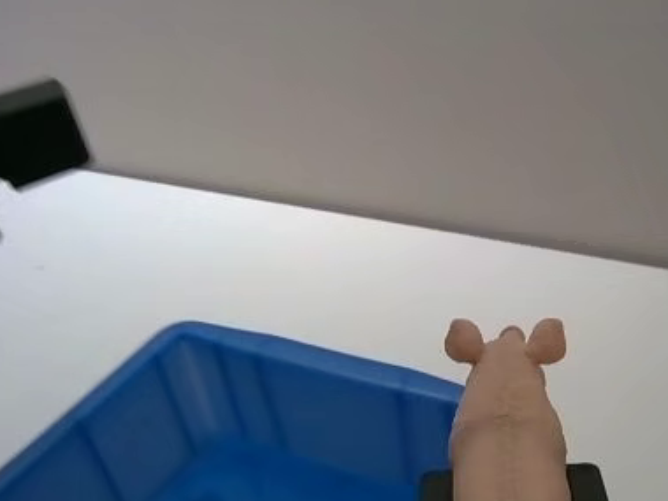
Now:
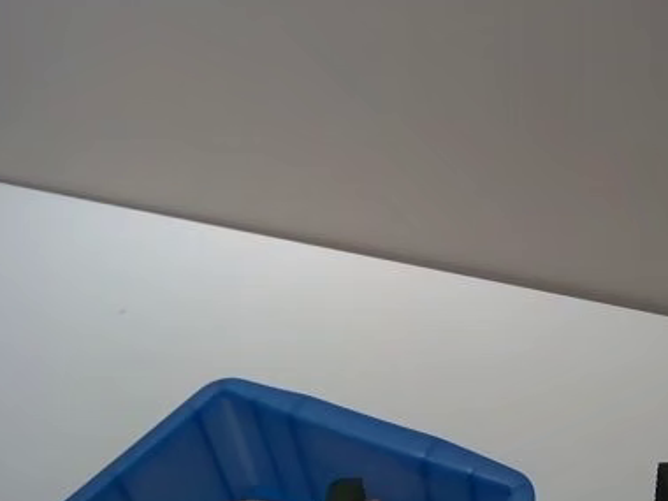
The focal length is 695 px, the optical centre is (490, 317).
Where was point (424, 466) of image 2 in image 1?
[400, 397]
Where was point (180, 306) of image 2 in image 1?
[108, 259]
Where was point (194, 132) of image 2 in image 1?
[111, 76]
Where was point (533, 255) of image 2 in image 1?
[475, 202]
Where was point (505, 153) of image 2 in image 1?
[448, 98]
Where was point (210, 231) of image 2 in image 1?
[132, 182]
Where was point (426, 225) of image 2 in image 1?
[366, 173]
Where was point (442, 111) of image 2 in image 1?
[383, 55]
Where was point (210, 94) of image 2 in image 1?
[129, 34]
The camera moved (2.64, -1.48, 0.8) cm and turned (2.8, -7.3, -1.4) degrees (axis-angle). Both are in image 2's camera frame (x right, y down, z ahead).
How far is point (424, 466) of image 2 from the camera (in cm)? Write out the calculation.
Match in image 1: (400, 397)
Lens distortion: small
Corrected for the turn = (400, 397) rotated by (-2.8, 7.3, 1.4) degrees = (486, 430)
Parallax in x = 486 - 424 = 62 px
Pixels from centre = 486 - 490 = -4 px
Depth = (focal length · move right - pixels from centre · move ahead) / parallax = (695 · 2.64 - (-4) · 0.8) / 62 = (1834.8 - (-3.2)) / 62 = 1838 / 62 = 29.6 cm
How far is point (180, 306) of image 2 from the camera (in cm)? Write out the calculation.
Match in image 1: (108, 259)
Lens distortion: small
Corrected for the turn = (108, 259) rotated by (-2.8, 7.3, 1.4) degrees = (218, 288)
Parallax in x = 218 - 180 = 38 px
Pixels from centre = 218 - 490 = -272 px
Depth = (focal length · move right - pixels from centre · move ahead) / parallax = (695 · 2.64 - (-272) · 0.8) / 38 = (1834.8 - (-217.6)) / 38 = 2052.4 / 38 = 54.0 cm
